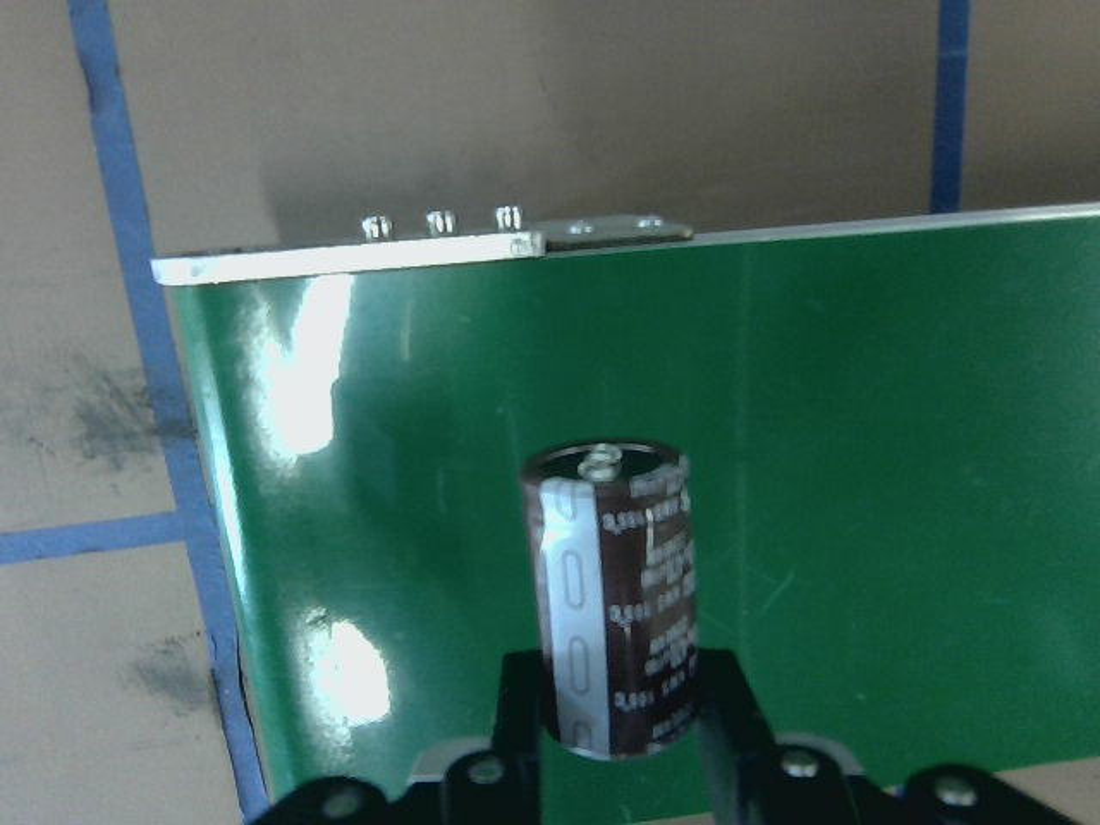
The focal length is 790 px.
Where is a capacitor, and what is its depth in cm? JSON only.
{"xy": [609, 502], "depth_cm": 13.1}
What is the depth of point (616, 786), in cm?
20.9
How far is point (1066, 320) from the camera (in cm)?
19.3
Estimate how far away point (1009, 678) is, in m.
0.218
